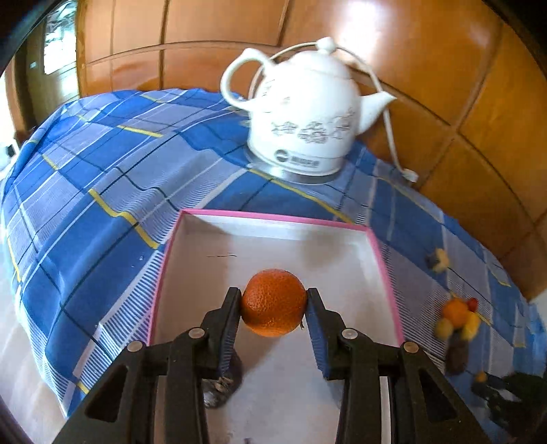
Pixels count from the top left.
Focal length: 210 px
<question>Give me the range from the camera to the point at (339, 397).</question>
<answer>About 12.4 cm.</answer>
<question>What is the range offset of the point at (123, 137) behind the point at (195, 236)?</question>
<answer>About 9.9 cm.</answer>
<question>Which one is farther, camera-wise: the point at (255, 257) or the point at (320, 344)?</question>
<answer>The point at (255, 257).</answer>
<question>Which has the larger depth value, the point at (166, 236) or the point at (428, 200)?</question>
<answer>The point at (428, 200).</answer>
